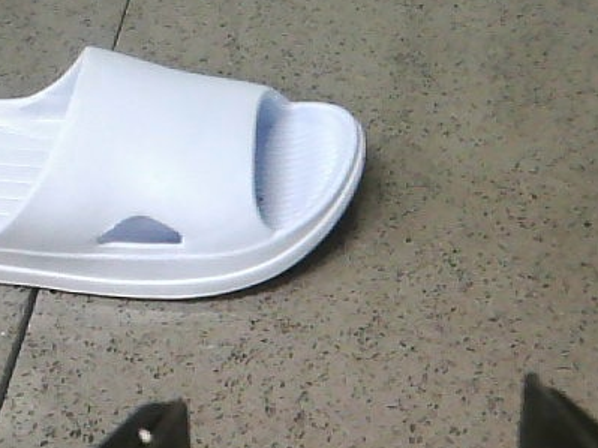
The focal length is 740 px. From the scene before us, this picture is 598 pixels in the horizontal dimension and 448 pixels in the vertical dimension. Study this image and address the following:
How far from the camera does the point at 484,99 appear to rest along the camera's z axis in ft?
1.286

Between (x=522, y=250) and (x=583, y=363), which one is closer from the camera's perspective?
(x=583, y=363)

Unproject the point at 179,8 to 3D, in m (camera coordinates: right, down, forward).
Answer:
(-0.070, -0.127, 0.448)

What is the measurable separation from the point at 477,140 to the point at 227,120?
134 mm

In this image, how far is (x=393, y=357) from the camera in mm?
288

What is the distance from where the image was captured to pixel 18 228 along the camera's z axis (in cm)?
28.6

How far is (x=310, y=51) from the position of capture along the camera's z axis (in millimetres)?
420

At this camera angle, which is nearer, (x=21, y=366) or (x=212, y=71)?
(x=21, y=366)

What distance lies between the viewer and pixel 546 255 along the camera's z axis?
12.64 inches

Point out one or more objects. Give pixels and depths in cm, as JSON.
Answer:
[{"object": "stone", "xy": [12, 340], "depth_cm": 29.5}]

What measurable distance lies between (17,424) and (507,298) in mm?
196

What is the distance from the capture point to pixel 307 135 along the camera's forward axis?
335mm

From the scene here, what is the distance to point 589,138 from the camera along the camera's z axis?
1.218ft

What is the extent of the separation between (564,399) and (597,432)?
12mm

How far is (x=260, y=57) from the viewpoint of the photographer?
0.416 metres

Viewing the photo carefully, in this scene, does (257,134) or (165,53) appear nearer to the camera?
(257,134)

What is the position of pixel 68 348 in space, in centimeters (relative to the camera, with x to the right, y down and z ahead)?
(-9.0, 4.9, 29.3)

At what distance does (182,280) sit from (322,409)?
0.076 meters
